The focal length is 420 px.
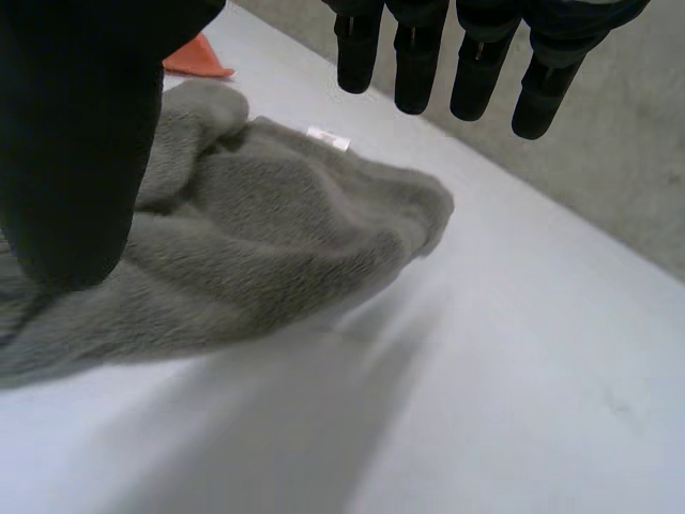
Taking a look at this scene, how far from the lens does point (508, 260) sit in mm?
415

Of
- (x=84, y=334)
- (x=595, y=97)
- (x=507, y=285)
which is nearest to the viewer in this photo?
(x=84, y=334)

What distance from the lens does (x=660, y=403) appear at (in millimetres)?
331

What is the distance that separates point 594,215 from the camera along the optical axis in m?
0.62

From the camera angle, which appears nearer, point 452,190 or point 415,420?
point 415,420

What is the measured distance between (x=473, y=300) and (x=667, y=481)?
0.16 metres

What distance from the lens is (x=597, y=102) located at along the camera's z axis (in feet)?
1.84

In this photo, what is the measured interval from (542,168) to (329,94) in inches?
13.23

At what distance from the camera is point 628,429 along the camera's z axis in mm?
292

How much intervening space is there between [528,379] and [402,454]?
126mm

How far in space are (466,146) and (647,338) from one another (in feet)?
1.25

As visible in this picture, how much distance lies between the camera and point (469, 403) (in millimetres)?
253

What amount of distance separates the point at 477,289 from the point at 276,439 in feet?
0.72

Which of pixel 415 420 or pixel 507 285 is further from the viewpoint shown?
pixel 507 285

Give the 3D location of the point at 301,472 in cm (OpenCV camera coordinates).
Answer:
(-1.7, 9.7, 18.5)

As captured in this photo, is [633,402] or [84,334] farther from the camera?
[633,402]

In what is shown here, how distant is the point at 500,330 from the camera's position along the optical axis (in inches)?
12.54

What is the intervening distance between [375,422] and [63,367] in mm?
147

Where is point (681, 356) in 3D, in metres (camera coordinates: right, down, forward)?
(0.336, 0.101, 0.410)

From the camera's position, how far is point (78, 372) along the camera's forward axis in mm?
178

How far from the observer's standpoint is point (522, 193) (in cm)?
60.7

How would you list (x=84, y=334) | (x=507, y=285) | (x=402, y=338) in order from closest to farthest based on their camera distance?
(x=84, y=334)
(x=402, y=338)
(x=507, y=285)

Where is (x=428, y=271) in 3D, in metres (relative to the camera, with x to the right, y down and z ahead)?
(0.072, 0.014, 0.339)
